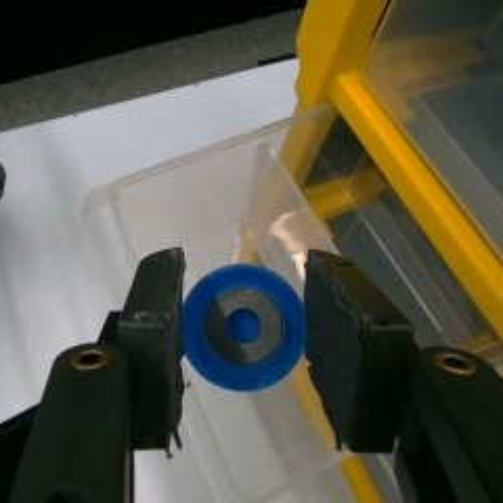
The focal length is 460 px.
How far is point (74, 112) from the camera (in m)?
1.27
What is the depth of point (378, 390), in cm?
7.2
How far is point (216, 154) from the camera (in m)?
0.18
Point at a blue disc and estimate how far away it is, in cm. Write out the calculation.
Location: (244, 304)
Endpoints: (244, 265), (244, 390)
Size in the image = 390 - 265 = 125 px
Actual size: about 2.4 cm
Distance from the camera = focal length * actual size / size in the image = 460 * 2.4 / 125 = 8.8 cm
